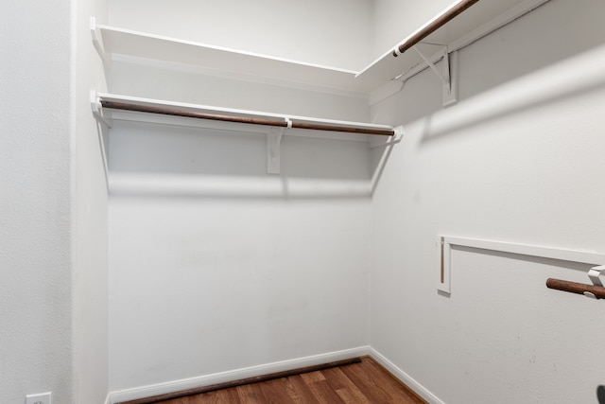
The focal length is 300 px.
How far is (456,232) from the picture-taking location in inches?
62.2

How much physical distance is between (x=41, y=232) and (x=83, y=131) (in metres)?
0.43

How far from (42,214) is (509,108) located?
1957mm

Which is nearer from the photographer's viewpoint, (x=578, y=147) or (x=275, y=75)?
(x=578, y=147)

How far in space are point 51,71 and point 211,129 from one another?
2.86 ft

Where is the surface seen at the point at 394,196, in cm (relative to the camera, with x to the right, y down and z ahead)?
(64, -4, 206)

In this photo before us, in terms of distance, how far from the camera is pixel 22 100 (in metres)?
1.09

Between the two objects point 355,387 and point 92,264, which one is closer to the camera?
point 92,264

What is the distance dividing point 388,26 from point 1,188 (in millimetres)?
2408

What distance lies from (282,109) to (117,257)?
1.39 meters

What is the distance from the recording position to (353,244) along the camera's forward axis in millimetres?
2295

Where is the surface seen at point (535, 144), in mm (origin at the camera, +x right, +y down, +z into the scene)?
(954, -236, 1222)

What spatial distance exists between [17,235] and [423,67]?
2.11m

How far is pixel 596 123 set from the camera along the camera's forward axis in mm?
1040

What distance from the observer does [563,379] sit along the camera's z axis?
1.12 m

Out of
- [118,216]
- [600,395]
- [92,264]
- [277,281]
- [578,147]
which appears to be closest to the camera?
[600,395]

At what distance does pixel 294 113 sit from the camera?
2.12m

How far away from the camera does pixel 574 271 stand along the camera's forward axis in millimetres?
1095

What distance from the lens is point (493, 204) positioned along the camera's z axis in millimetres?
1383

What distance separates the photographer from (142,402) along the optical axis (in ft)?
5.67

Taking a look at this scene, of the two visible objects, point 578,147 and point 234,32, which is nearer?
point 578,147

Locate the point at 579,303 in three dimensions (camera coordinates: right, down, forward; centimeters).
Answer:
(100, 37, 108)

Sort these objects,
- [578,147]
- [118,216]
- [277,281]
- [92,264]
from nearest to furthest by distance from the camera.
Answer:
[578,147], [92,264], [118,216], [277,281]
